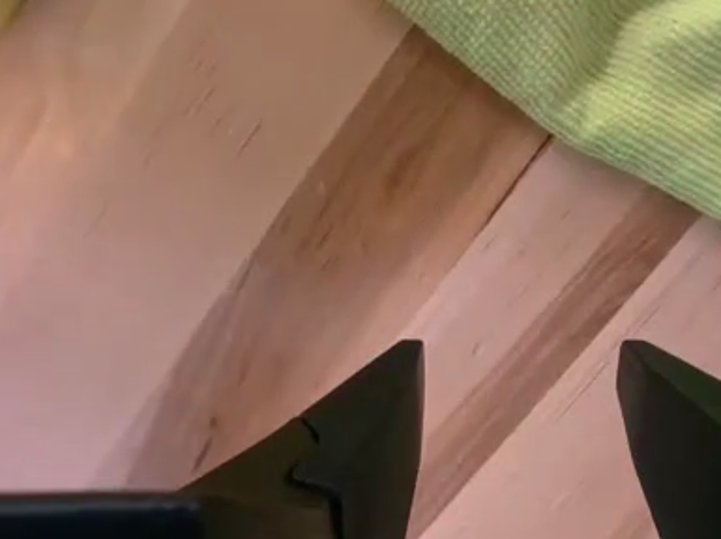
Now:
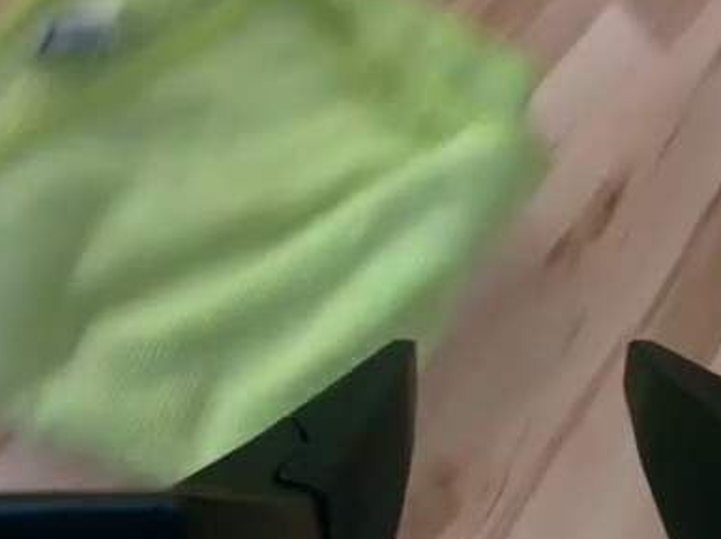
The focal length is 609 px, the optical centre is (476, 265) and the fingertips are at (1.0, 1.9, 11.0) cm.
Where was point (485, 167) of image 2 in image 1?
out of view
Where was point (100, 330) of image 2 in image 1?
[649, 20]
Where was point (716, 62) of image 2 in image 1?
out of view
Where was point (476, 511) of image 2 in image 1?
out of view
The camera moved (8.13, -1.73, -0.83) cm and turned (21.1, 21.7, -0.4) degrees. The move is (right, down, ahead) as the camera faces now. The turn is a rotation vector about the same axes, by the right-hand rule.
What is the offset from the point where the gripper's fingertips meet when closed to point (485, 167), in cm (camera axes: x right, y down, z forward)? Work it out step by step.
Match in image 1: out of view, so can't triangulate
Estimated depth ≈ 17.3 cm
Right of the camera = (x − centre x) × depth ÷ focal length = (485 − 476) × 17.3 ÷ 609 = 0.3 cm
Down from the camera = (y − centre y) × depth ÷ focal length = (167 − 265) × 17.3 ÷ 609 = -2.8 cm
From the fingertips = (right, down, depth) − fingertips = (0.3, -2.8, 17.3) − (1.0, 1.9, 11.0) = (-0.7, -4.7, 6.3) cm
Between the fingers? no
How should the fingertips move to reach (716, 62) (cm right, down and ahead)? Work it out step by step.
Match in image 1: out of view, so can't triangulate
Estimated depth ≈ 27.3 cm
Right of the camera = (x − centre x) × depth ÷ focal length = (716 − 476) × 27.3 ÷ 609 = 10.8 cm
Down from the camera = (y − centre y) × depth ÷ focal length = (62 − 265) × 27.3 ÷ 609 = -9.1 cm
From the fingertips = (right, down, depth) − fingertips = (10.8, -9.1, 27.3) − (1.0, 1.9, 11.0) = (9.8, -11.0, 16.3) cm
Between the fingers? no
